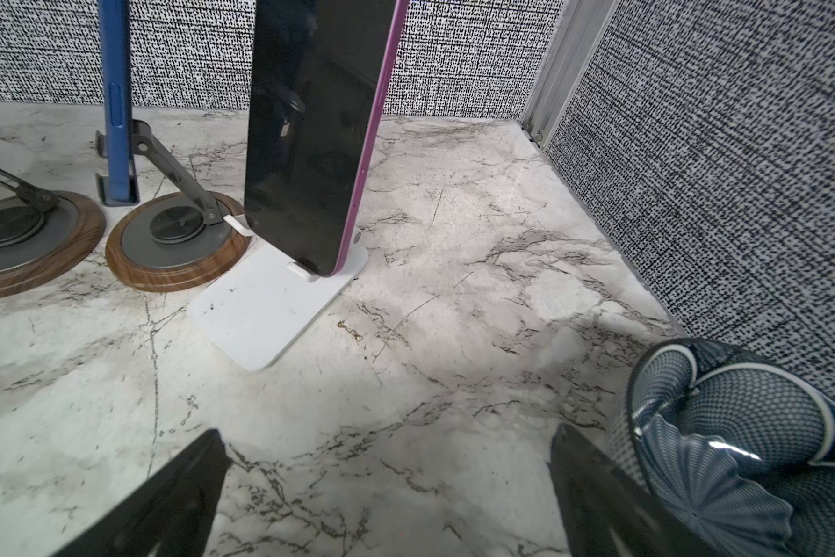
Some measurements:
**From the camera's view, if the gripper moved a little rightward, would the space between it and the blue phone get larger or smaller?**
larger

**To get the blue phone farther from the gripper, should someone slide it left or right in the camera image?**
left

